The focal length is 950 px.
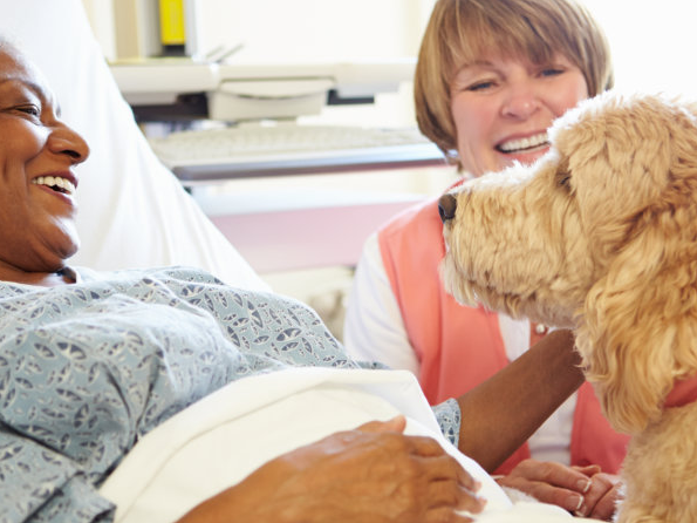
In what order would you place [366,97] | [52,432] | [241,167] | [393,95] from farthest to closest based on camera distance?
[393,95] → [366,97] → [241,167] → [52,432]

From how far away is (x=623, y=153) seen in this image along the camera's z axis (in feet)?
4.40

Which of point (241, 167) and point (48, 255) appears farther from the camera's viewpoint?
point (241, 167)

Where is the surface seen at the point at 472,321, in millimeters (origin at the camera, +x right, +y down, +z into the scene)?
(266, 129, 2038)

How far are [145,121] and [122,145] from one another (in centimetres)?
85

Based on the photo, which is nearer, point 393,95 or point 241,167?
point 241,167

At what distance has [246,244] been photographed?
2.89 metres

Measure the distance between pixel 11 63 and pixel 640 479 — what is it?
1.27 meters

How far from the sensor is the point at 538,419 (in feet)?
5.48

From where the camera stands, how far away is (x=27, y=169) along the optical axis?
168 cm

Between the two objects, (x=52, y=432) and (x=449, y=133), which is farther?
(x=449, y=133)

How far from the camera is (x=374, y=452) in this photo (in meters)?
1.19

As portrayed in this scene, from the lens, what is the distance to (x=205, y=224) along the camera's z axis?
94.0 inches

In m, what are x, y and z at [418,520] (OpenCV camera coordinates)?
(0.08, 0.31, 1.14)

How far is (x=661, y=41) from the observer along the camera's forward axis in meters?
3.73

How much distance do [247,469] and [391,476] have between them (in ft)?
0.58

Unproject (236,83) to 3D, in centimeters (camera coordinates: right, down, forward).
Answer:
(-34, -54, 291)

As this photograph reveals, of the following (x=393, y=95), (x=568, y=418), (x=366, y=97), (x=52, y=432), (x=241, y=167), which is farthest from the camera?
(x=393, y=95)

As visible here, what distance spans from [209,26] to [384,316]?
2530 millimetres

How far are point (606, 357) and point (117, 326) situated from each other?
66 cm

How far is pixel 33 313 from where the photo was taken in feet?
4.56

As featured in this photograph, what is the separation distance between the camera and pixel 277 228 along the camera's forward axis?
2911 millimetres

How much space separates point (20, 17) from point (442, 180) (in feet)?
9.50
